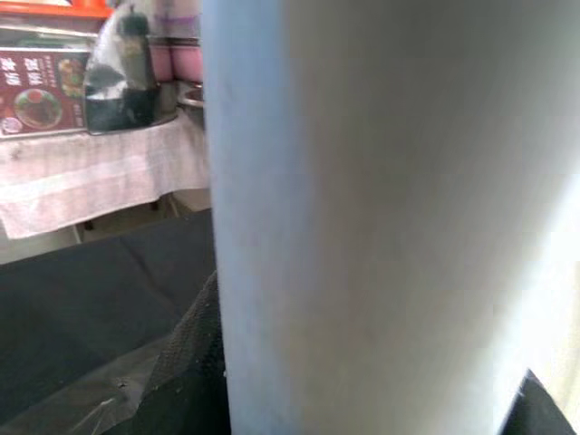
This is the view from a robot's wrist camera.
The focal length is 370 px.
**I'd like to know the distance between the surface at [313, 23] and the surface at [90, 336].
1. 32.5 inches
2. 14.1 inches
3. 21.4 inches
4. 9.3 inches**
2.

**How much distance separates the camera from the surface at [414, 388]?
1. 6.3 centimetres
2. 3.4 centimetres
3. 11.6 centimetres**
1.

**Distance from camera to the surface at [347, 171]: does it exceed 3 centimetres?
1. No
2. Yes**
2.

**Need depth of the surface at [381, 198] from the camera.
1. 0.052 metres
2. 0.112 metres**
1.

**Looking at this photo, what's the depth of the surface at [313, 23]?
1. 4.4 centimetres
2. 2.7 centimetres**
1.

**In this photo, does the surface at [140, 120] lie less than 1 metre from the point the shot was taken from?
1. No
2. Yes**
2.

